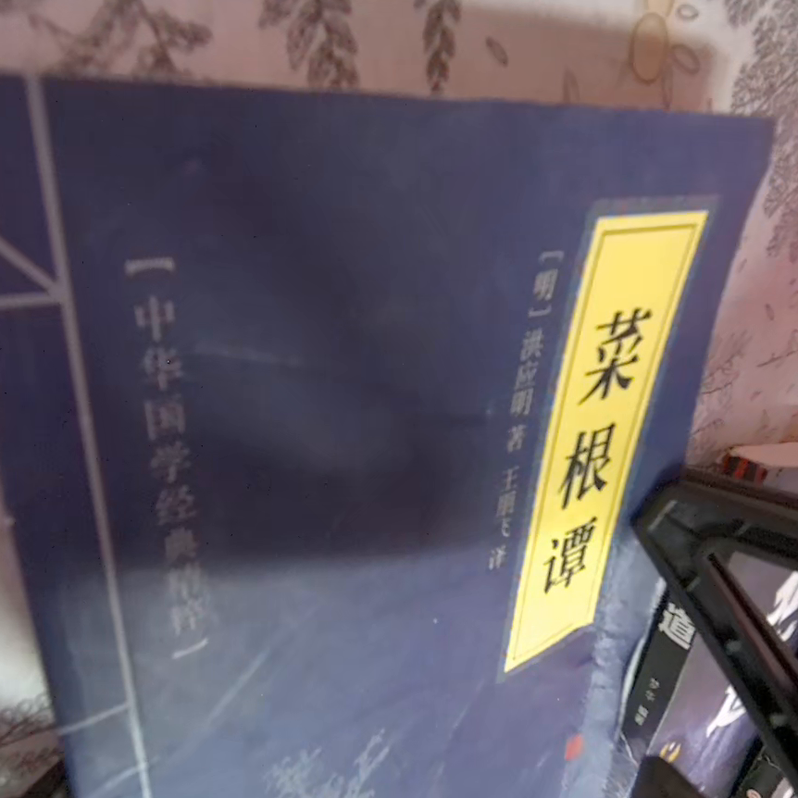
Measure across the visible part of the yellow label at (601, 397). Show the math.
True size: about 9.6 cm
Edge pixels: (527, 659), (653, 214)
Size in the image = sqrt((653 - 527)^2 + (659 - 214)^2) = 462 px
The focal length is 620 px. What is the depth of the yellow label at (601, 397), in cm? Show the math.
Depth = focal length * true size / size in the image = 620 * 9.6 / 462 = 12.9 cm
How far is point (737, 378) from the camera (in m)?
0.17
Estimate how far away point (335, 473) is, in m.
0.10
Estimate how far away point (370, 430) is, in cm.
9.6
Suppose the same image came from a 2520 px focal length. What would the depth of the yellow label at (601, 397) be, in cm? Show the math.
Depth = focal length * true size / size in the image = 2520 * 9.6 / 462 = 52.4 cm
